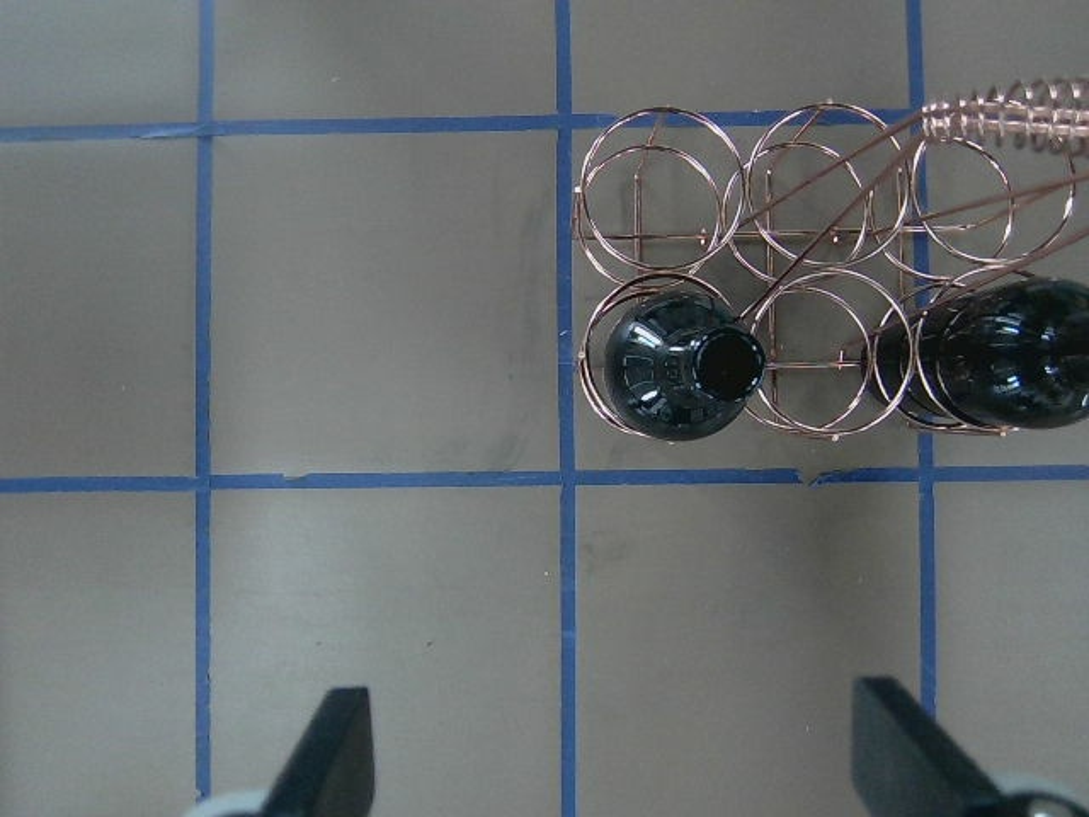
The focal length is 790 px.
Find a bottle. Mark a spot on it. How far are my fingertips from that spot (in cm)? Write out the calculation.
Where the fingertips would meet: pixel (608, 699), depth ≈ 16.0 cm
Bottle: pixel (683, 365), depth ≈ 29.0 cm
Ahead = object depth − fingertip depth = 29.0 − 16.0 = 13.0 cm
Right of the fingertips ≈ 3.7 cm
Down from the fingertips ≈ -7.4 cm
Total distance = √(ahead² + right² + down²) = √(13.0² + 3.7² + (-7.4)²) = 15.4 cm
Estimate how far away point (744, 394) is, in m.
0.271
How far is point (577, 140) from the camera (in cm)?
52.8
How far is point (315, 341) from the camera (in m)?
0.529
